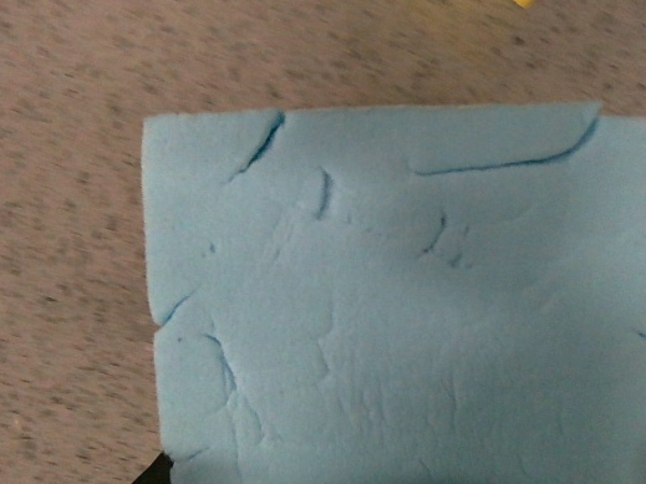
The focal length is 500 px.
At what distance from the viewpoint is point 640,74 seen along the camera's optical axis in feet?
0.49

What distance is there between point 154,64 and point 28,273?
8.0cm

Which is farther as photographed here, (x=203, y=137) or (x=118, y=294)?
(x=118, y=294)

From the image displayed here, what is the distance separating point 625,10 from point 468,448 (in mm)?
149

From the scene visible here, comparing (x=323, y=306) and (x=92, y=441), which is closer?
(x=323, y=306)

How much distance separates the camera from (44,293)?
0.16 meters

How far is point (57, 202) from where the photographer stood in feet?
0.53

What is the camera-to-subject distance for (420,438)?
0.204ft

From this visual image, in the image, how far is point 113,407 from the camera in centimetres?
16.3

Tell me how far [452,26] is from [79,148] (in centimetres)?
12.5

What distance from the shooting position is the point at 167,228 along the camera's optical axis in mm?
64

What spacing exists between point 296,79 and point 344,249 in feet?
0.36

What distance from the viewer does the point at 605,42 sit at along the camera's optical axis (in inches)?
5.87

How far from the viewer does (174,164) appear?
6.3 centimetres

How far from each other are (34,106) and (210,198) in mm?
135

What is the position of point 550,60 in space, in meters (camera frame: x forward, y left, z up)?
(0.150, -0.070, 0.056)

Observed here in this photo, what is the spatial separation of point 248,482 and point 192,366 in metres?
0.02

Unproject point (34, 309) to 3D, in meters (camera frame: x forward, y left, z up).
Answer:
(0.163, 0.095, -0.022)

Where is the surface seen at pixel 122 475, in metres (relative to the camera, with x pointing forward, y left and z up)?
(0.164, 0.067, -0.078)

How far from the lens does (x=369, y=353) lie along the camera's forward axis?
2.44 inches

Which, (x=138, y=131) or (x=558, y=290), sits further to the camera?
(x=138, y=131)
